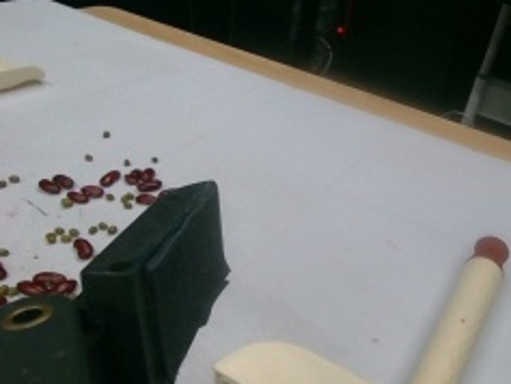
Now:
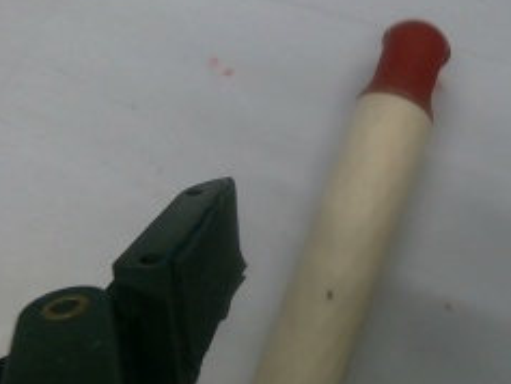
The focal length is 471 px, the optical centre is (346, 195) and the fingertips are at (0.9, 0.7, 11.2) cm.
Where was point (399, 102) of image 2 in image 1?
[488, 261]
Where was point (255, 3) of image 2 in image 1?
[409, 222]
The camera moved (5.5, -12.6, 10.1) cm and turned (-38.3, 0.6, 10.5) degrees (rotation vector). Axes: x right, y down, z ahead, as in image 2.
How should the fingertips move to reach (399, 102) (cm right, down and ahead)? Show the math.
Same point in image 1: (488, 261)
Lens distortion: small
Corrected for the turn = (488, 261) rotated by (38.3, -0.6, -10.5) degrees = (484, -112)
Disparity in y = -112 - 102 = -214 px
Pixels from centre = -112 - 195 = -307 px
Depth = (focal length * move down - pixels from centre * move ahead) / disparity = (471 * (-12.6) - (-307) * 10.1) / (-214) = (-5934.6 - (-3100.7)) / (-214) = -2833.9 / (-214) = 13.2 cm
Right of the camera = (x - centre x) * depth / focal length = (399 - 346) * 13.2 / 471 = 1.5 cm
Down from the camera = (y - centre y) * depth / focal length = (102 - 195) * 13.2 / 471 = -2.6 cm
From the fingertips = (right, down, depth) - fingertips = (1.5, -2.6, 13.2) - (0.9, 0.7, 11.2) = (0.6, -3.3, 2.0) cm
Would closing now pinch that exact spot? no
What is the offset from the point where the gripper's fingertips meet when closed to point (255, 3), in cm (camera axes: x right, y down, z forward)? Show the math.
Same point in image 1: (409, 222)
Lens distortion: small
Corrected for the turn = (409, 222) rotated by (38.3, -0.6, -10.5) degrees = (388, -149)
Disparity in y = -149 - 3 = -152 px
Pixels from centre = -149 - 195 = -344 px
Depth = (focal length * move down - pixels from centre * move ahead) / disparity = (471 * (-12.6) - (-344) * 10.1) / (-152) = (-5934.6 - (-3474.4)) / (-152) = -2460.2 / (-152) = 16.2 cm
Right of the camera = (x - centre x) * depth / focal length = (255 - 346) * 16.2 / 471 = -3.1 cm
Down from the camera = (y - centre y) * depth / focal length = (3 - 195) * 16.2 / 471 = -6.6 cm
From the fingertips = (right, down, depth) - fingertips = (-3.1, -6.6, 16.2) - (0.9, 0.7, 11.2) = (-4.0, -7.3, 5.0) cm
Would closing now pinch that exact spot? no
